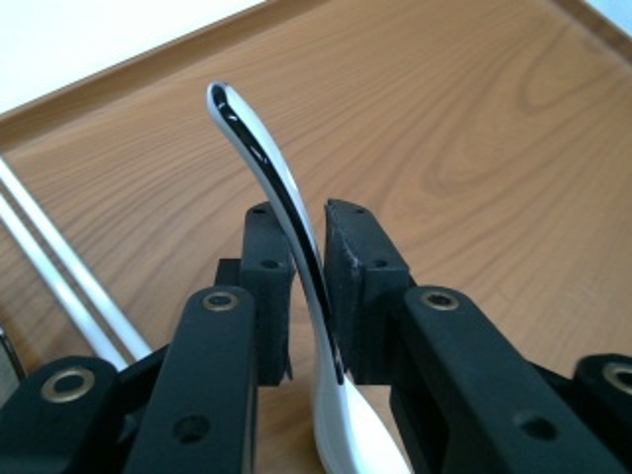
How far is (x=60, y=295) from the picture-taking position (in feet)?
0.45

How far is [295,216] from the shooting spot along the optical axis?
0.09 meters

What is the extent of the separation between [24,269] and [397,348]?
0.13m

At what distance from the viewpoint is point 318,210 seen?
180 mm

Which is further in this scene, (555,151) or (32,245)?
(555,151)

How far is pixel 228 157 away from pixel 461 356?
13.8cm

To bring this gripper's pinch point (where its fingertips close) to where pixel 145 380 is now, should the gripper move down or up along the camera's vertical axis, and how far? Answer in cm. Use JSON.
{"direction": "down", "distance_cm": 2.1}

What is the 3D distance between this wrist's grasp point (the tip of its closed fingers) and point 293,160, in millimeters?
84

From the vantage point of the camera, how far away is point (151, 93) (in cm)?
18.1

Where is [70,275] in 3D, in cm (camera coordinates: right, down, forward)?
(-8.4, 1.3, 13.9)

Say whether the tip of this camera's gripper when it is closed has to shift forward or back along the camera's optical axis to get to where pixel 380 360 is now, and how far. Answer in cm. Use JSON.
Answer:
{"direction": "back", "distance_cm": 2.6}

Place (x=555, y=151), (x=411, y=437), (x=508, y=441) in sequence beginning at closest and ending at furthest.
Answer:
(x=508, y=441) < (x=411, y=437) < (x=555, y=151)

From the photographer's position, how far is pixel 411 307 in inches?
2.96

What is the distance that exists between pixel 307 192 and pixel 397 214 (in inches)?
1.63

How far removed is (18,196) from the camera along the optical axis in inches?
5.70

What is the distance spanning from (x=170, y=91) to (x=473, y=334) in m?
0.17

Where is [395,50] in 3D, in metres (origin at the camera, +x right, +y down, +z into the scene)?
(0.043, -0.102, 0.239)

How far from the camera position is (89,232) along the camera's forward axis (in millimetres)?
148

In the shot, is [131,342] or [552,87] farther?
[552,87]

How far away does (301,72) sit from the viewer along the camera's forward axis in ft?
0.69

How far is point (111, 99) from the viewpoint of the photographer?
173 mm

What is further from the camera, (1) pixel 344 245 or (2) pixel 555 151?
(2) pixel 555 151

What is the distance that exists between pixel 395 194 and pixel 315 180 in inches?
1.49

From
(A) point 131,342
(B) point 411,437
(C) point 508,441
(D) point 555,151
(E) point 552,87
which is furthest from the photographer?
(E) point 552,87

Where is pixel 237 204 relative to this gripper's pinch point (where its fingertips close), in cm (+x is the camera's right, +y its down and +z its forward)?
(-3.1, -1.5, 5.8)

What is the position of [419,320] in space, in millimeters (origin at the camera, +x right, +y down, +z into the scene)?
(17, 14, 72)

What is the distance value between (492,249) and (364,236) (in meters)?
0.13
